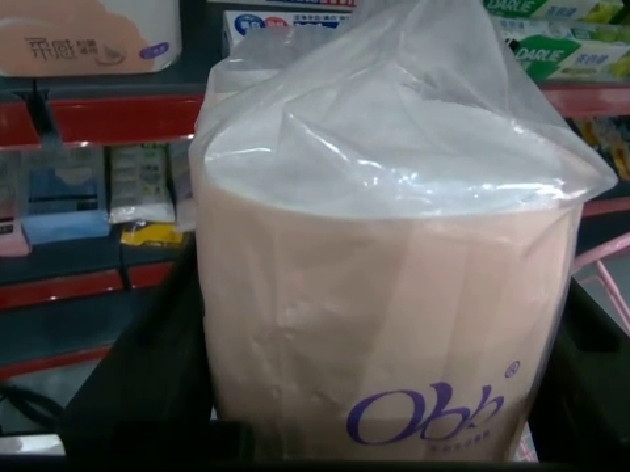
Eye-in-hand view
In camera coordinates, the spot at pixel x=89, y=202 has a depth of twenty-seven inches.
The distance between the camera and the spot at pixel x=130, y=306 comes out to forty-two inches.
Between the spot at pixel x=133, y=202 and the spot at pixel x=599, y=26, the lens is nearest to the spot at pixel x=599, y=26.
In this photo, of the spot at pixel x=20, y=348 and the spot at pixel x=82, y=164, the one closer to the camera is the spot at pixel x=82, y=164.
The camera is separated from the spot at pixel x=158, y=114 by fifteen inches.
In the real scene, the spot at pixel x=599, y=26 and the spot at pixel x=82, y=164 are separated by thirty inches, point to point.
